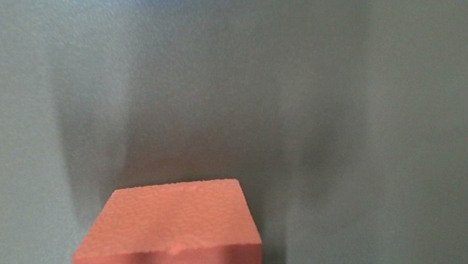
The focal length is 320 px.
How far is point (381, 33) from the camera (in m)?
0.153
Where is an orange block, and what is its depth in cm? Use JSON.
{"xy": [167, 260], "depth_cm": 9.4}
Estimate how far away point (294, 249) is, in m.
0.170
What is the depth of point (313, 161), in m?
0.162
